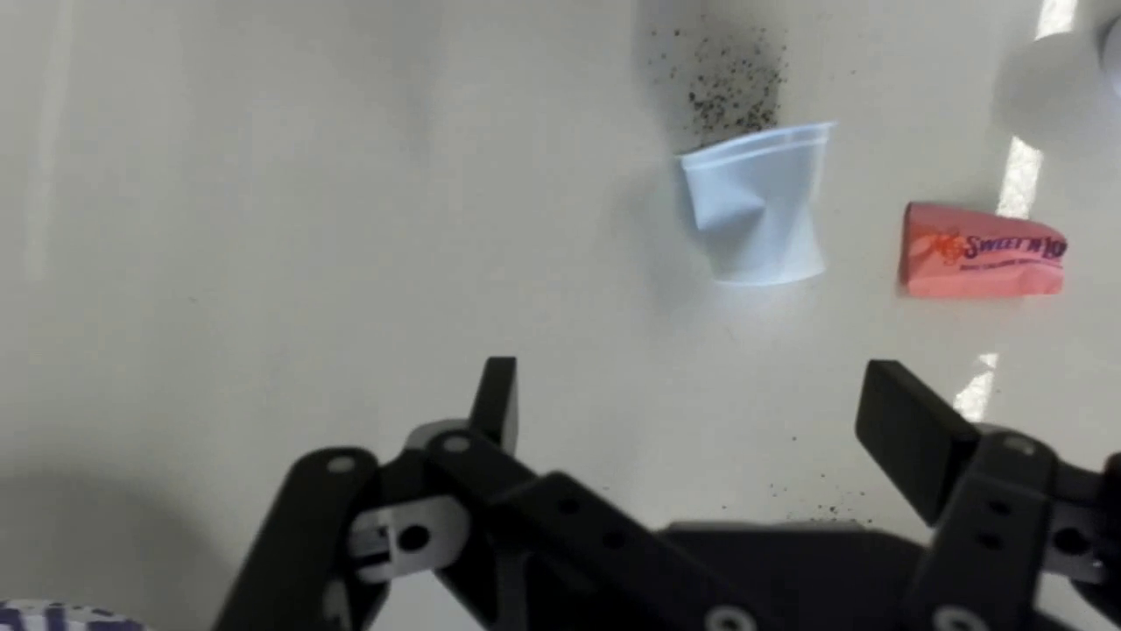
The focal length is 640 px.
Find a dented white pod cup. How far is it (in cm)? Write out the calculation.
Location: (762, 210)
Endpoints: (752, 133), (772, 284)
Apparent size = √((772 - 752)² + (284 - 133)²) = 152 px
True size ≈ 5.2 cm
Distance from the camera = focal length · true size / apparent size = 640 · 5.2 / 152 = 21.9 cm
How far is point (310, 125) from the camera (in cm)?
23.7
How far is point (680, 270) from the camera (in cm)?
23.4
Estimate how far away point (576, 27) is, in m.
0.231
